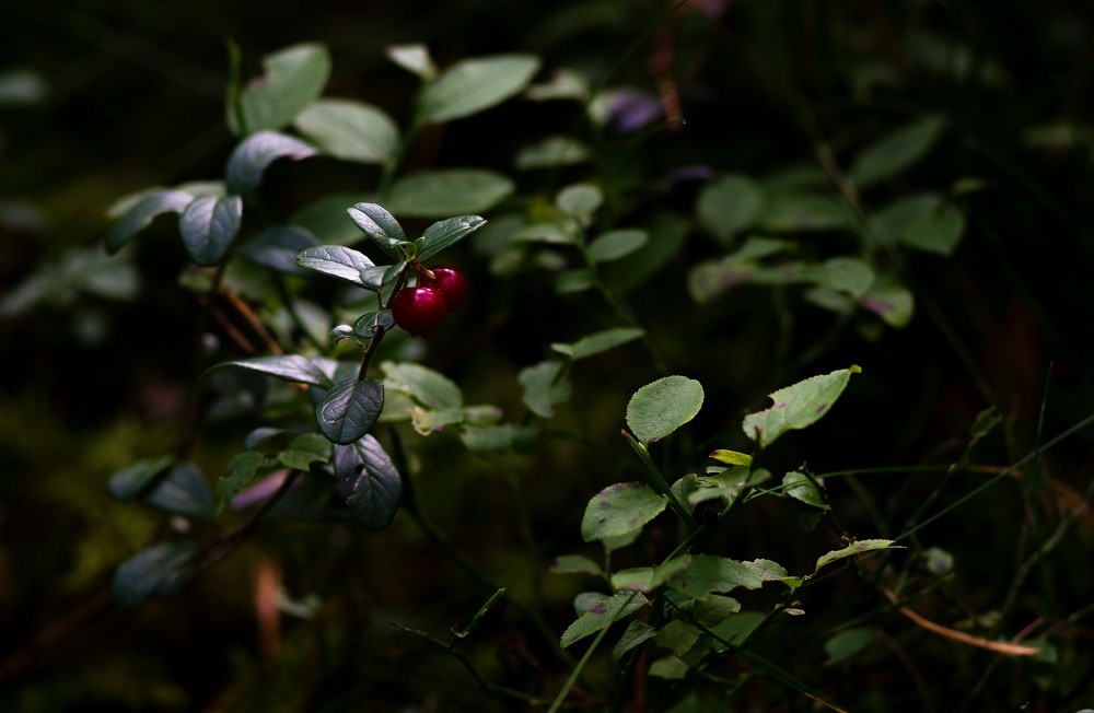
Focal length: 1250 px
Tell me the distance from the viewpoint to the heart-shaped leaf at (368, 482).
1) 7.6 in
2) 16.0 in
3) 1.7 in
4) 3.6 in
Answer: 1
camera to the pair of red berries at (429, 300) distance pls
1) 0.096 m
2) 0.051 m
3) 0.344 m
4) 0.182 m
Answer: 4
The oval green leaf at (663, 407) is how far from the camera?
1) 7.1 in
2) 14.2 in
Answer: 1
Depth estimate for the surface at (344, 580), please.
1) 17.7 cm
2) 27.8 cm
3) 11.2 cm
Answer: 2
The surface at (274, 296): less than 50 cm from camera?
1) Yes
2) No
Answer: 1
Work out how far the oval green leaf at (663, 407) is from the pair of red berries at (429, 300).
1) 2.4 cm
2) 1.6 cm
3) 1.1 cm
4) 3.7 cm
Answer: 4
